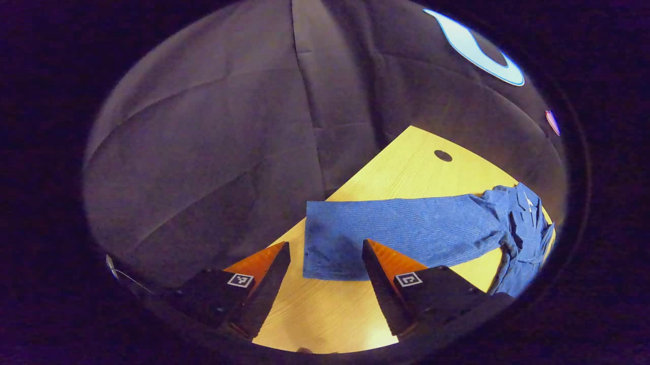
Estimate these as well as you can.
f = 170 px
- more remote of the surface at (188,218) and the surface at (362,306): the surface at (188,218)
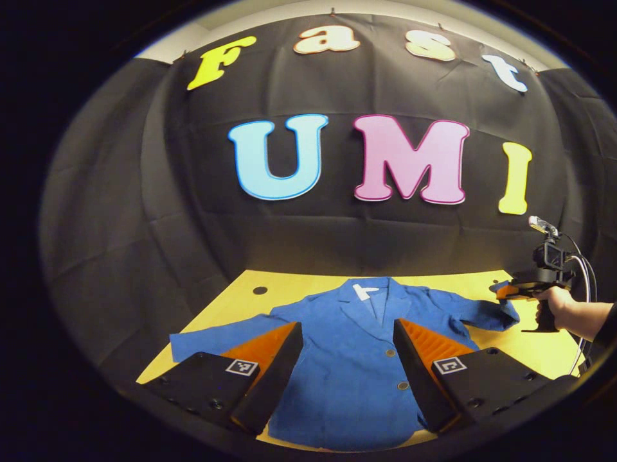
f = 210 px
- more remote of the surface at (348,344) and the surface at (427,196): the surface at (427,196)
